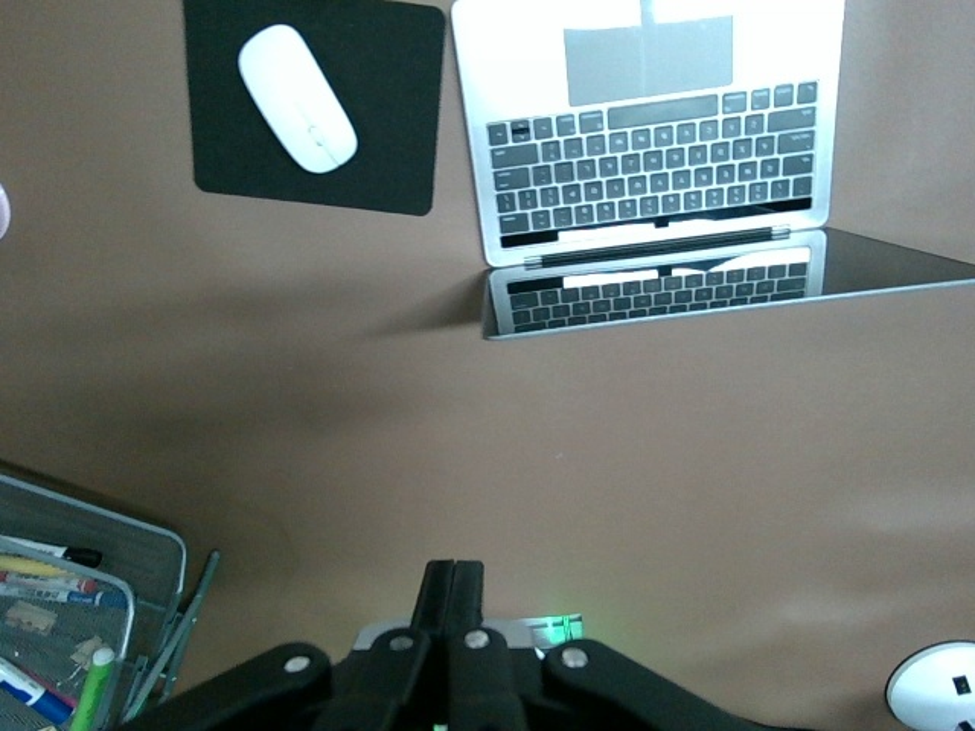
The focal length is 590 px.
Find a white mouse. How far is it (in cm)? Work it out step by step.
Position in the image: (297, 119)
Edge pixels: (264, 119), (328, 82)
Span in pixels = sqrt((328 - 264)^2 + (119 - 82)^2) = 74 px
Physical span ≈ 5.9 cm
Distance = focal length * physical span / span in pixels = 590 * 5.9 / 74 = 47.0 cm
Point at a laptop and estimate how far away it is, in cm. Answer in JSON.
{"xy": [657, 139], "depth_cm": 48.9}
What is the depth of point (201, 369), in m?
0.566
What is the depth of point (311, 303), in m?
0.543
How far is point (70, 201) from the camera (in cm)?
51.0
